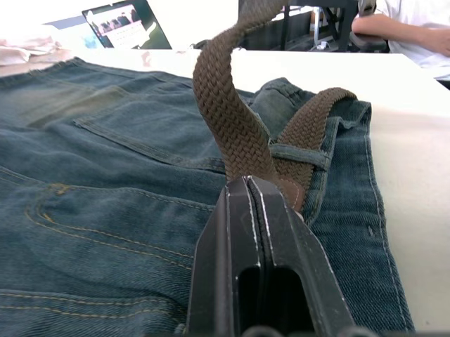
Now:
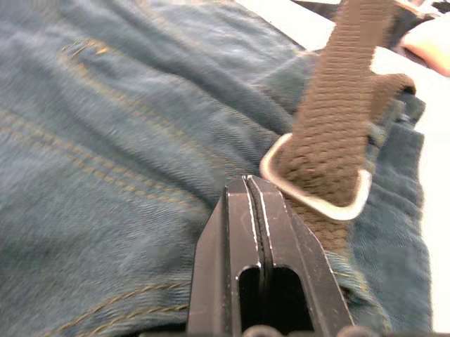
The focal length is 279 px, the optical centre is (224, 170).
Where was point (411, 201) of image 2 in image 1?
[370, 212]
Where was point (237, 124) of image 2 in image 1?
[186, 211]
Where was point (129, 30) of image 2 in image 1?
[82, 159]
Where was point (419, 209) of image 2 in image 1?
[379, 216]
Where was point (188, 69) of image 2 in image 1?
[137, 174]
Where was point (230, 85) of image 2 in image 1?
[174, 174]
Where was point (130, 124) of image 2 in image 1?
[92, 254]
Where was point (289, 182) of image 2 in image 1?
hidden
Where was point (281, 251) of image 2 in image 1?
on the gripper
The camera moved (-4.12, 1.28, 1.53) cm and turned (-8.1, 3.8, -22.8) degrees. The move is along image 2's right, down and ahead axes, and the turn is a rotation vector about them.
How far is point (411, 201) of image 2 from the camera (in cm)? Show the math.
Same point in image 1: (370, 212)
Lens distortion: small
Without the rotation = (370, 212) rotated by (8.1, -3.8, 22.8) degrees = (326, 219)
Parallax in x = 326 - 411 = -85 px
Pixels from centre = 326 - 224 = 102 px
Depth = (focal length × move right - pixels from centre × move ahead) / parallax = (279 × (-4.12) - 102 × 1.53) / (-85) = (-1149.48 - 156.06) / (-85) = -1305.54 / (-85) = 15.4 cm
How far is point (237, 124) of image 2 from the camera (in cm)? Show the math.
Same point in image 1: (186, 211)
Lens distortion: small
Without the rotation = (186, 211) rotated by (8.1, -3.8, 22.8) degrees = (162, 151)
Parallax in x = 162 - 237 = -75 px
Pixels from centre = 162 - 224 = -62 px
Depth = (focal length × move right - pixels from centre × move ahead) / parallax = (279 × (-4.12) - (-62) × 1.53) / (-75) = (-1149.48 - (-94.86)) / (-75) = -1054.62 / (-75) = 14.1 cm
